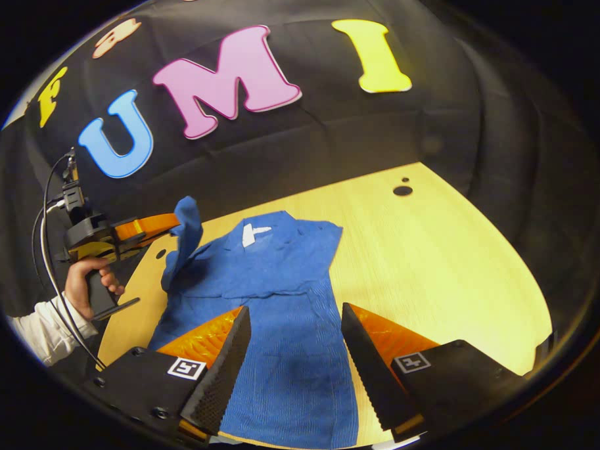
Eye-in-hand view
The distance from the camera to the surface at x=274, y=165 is 60 centimeters.
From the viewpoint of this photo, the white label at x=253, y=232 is 56 centimeters away.
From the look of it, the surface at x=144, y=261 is 68 centimeters from the camera.
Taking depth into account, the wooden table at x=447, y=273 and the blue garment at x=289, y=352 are 30 centimeters apart.
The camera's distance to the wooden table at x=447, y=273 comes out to 29 centimeters.
